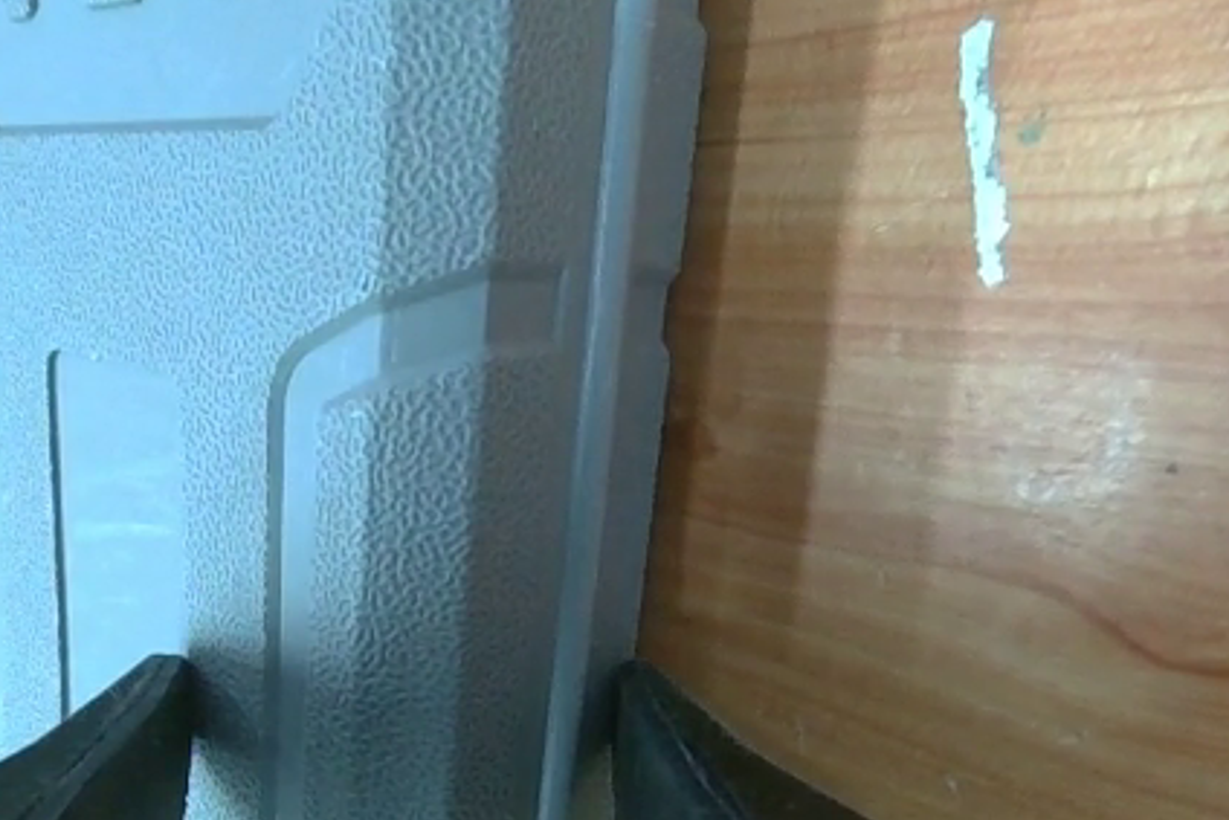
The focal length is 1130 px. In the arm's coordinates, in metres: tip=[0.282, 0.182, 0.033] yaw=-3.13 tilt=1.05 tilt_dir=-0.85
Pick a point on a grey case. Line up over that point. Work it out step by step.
Grey case: pixel (314, 134)
Spot straight below the gripper: (409, 688)
Error right in the picture ≈ 0.013 m (measured parallel to the ground, though from here the point appears left of the landing spot)
Error up in the picture ≈ 0.066 m
Picture right, in the arm's axes = (cos(yaw), sin(yaw)) = (cos(-3.13), sin(-3.13)) = (-1.000, -0.012)
Picture up, in the arm's axes = (-sin(yaw), cos(yaw)) = (0.012, -1.000)
Move = error right · picture right + error up · picture up = 0.013 · (-1.000, -0.012) + 0.066 · (0.012, -1.000) = (-0.012, -0.066) m
Target = tip + move = (0.282, 0.182) + (-0.012, -0.066) = (0.270, 0.116) m
Distance to move = √((-0.012)² + (-0.066)²) = 0.067 m
Lined up to begin with (within 0.02 m)? 0.067 ≥ 0.02, so no
